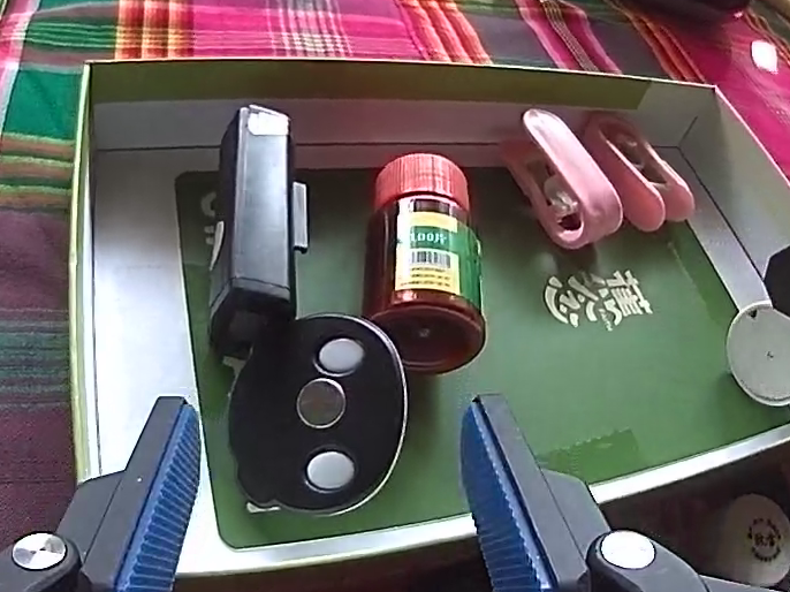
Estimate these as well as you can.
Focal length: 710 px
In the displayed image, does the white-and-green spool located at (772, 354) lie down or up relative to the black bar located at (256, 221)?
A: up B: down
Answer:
B: down
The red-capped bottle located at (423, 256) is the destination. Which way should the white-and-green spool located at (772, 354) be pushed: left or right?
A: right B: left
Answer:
B: left
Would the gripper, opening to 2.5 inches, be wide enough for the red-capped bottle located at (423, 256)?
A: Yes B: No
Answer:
A: Yes
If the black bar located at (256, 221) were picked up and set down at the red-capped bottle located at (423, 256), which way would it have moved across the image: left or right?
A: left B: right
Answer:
B: right
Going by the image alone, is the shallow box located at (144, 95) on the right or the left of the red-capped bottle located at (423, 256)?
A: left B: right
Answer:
A: left
